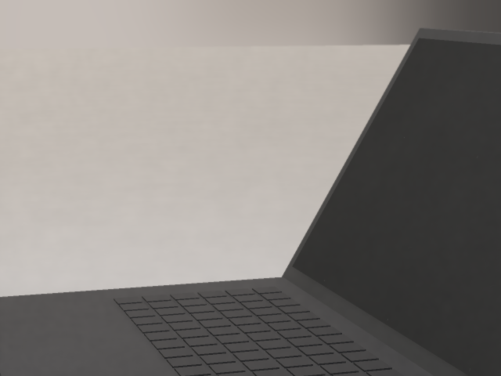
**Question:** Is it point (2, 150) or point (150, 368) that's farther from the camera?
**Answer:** It would be point (2, 150).

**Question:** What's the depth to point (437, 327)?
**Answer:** Approximately 28.4 in.

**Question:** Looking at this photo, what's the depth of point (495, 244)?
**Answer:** Its depth is about 28.0 in.

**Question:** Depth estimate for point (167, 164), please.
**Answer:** The camera is 64.4 in from point (167, 164).

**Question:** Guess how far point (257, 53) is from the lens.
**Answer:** Maybe 172.5 in.

